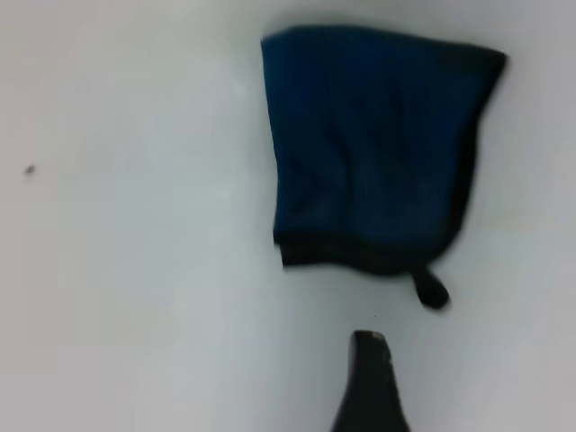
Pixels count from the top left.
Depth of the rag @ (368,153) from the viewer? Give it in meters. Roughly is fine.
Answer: 0.27 m.
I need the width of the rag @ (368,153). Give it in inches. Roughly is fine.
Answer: 4 in.
